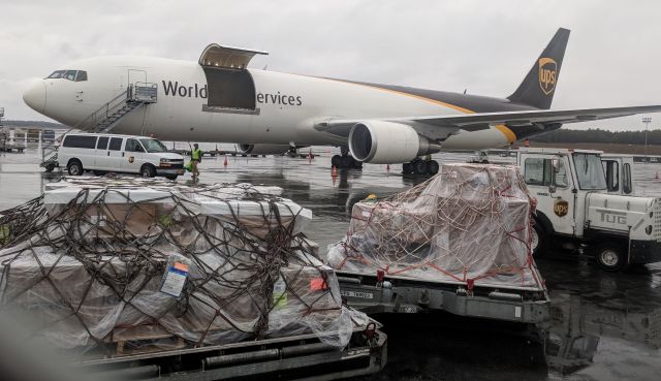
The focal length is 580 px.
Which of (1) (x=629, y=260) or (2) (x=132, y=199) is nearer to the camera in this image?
(2) (x=132, y=199)

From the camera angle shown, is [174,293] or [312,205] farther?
[312,205]

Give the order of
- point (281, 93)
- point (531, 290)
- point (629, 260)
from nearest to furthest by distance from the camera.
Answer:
point (531, 290), point (629, 260), point (281, 93)

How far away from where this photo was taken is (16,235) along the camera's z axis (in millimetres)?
5371

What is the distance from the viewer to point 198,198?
5.41 metres

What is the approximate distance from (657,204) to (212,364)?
7833 mm

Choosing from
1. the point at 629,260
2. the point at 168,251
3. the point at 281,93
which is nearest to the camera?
the point at 168,251

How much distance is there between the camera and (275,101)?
2411cm

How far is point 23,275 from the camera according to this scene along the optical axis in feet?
13.2

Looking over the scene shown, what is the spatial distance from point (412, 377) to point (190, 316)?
202 cm

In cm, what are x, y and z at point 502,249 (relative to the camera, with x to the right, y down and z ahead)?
(195, 67, 660)

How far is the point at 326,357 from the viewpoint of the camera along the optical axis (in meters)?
4.57

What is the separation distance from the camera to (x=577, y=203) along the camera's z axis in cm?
948

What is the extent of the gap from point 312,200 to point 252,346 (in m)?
12.2

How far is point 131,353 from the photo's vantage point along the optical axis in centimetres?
416

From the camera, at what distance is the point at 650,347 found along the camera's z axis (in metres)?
6.06

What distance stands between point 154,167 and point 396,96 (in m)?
13.2

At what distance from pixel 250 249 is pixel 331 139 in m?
22.2

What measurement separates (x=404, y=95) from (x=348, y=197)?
1258cm

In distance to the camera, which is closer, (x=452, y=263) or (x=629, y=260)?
(x=452, y=263)

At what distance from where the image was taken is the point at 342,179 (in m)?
25.3

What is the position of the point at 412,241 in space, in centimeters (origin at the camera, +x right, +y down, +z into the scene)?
(99, 61, 700)

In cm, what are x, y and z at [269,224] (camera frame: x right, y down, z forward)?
(-56, 31, 525)
